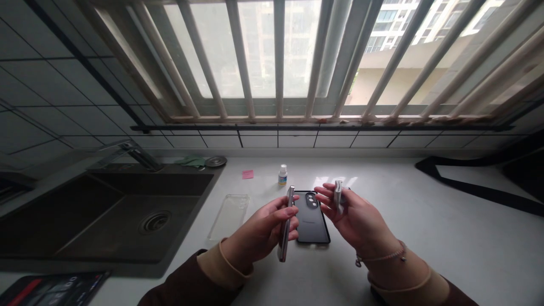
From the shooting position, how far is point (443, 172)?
1.518 feet

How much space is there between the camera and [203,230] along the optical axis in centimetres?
33.4

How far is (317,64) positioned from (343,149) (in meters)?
0.398

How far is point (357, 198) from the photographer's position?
256 millimetres

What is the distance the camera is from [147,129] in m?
0.513

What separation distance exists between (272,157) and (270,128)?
17.2cm

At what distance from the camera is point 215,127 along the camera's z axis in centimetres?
50.9

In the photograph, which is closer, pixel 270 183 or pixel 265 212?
pixel 265 212

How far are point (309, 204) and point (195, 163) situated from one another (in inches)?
18.52

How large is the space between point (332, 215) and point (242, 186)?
289 mm

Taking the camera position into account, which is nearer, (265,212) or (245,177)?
(265,212)

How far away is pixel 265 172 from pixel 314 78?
42.9 cm

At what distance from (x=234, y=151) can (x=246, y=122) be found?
21.0 centimetres

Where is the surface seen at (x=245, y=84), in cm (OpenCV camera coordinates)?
(-9.1, -27.2, 40.4)

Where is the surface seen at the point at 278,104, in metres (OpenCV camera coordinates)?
(0.007, -0.216, 0.451)

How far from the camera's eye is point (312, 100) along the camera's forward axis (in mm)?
439

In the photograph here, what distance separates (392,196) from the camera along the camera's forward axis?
436 millimetres

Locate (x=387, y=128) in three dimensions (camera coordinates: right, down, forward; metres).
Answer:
(0.402, -0.122, 0.492)

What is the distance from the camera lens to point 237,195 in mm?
422

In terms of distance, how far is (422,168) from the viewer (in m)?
0.514
